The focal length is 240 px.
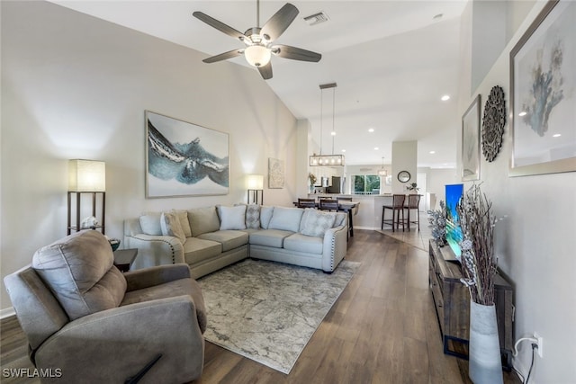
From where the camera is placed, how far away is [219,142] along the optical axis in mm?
4789

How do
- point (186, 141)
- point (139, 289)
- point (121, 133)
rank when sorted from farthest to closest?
1. point (186, 141)
2. point (121, 133)
3. point (139, 289)

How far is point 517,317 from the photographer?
1673 mm

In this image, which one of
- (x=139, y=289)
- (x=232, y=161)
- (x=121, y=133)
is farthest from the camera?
(x=232, y=161)

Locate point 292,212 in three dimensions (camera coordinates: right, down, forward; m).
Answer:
(0.09, 0.37, 4.36)

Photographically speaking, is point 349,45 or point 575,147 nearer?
point 575,147

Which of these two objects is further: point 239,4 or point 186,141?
point 186,141

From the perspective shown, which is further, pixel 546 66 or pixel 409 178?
pixel 409 178

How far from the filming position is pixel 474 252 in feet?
5.07

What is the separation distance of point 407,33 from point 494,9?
4.60 feet

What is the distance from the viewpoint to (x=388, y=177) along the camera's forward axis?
43.7ft

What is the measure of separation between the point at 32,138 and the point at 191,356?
8.86 feet

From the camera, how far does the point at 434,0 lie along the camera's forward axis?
117 inches

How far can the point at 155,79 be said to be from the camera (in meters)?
3.61

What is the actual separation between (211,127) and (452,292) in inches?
172

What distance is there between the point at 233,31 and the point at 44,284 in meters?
2.41

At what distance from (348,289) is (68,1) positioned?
177 inches

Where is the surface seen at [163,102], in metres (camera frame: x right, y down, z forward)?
(-1.91, -1.38, 3.73)

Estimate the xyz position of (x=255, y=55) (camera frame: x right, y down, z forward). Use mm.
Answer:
(-316, -1315, 2344)

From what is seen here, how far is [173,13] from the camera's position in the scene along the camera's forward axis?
3.01 meters

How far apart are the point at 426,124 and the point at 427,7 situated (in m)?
4.48

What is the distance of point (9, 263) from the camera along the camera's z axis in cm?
235

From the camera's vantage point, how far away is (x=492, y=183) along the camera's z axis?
214 cm
